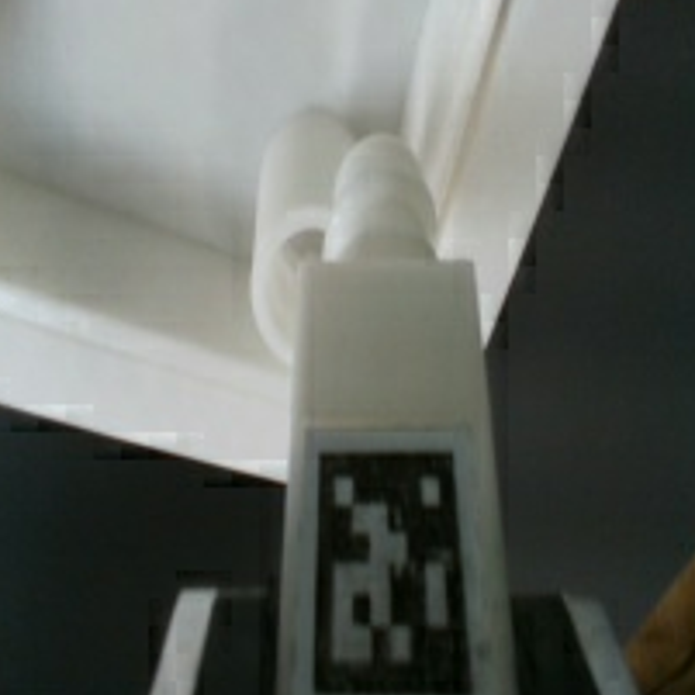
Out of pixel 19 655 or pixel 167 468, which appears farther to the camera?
pixel 19 655

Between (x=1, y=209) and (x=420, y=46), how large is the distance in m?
0.116

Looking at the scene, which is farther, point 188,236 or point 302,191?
point 188,236

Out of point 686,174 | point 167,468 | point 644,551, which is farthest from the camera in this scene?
point 644,551

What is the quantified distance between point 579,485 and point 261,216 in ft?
0.495

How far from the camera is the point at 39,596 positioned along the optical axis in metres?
0.243

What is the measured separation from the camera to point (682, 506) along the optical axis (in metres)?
0.232

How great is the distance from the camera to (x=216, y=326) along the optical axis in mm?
154

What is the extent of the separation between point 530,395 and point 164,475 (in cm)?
14.1

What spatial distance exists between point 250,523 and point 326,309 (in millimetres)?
155

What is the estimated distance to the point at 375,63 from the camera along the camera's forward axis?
145 millimetres

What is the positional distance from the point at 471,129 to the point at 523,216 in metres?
0.020

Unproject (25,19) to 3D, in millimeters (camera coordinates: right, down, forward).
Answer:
(-81, -47, 138)

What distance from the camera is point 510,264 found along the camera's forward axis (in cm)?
14.0

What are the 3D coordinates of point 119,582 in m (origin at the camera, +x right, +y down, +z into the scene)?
(-0.100, 0.058, 0.241)

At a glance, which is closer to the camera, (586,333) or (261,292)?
(261,292)

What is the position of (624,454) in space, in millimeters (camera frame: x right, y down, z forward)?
(109, 24, 216)

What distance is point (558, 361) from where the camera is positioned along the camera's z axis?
0.195m

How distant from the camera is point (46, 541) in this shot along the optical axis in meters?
0.227

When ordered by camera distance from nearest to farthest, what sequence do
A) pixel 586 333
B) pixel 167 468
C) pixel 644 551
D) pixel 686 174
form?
1. pixel 686 174
2. pixel 586 333
3. pixel 167 468
4. pixel 644 551

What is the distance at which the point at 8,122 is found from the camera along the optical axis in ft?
0.490

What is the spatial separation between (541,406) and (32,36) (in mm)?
175

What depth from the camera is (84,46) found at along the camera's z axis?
141 millimetres
